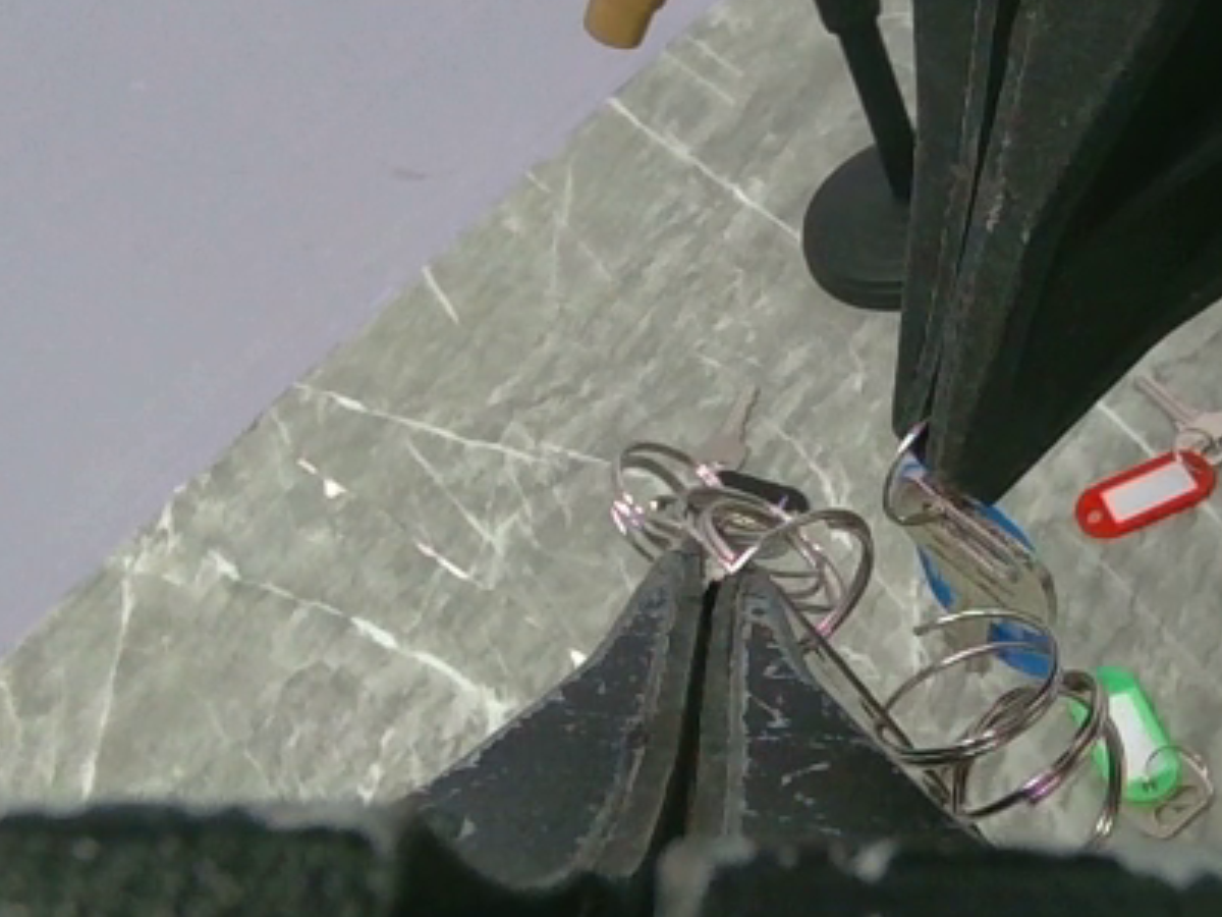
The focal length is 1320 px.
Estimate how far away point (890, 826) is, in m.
0.08
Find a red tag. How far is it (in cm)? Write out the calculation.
Location: (1144, 496)
Opposite edges: (1079, 522), (1211, 466)
Span in pixels = √((1211 − 1079)² + (522 − 466)²) = 143 px
Actual span ≈ 4.9 cm
Distance = focal length × actual span ÷ span in pixels = 1320 × 4.9 ÷ 143 = 45.2 cm
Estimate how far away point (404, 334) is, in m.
0.68
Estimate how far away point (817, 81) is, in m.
0.71
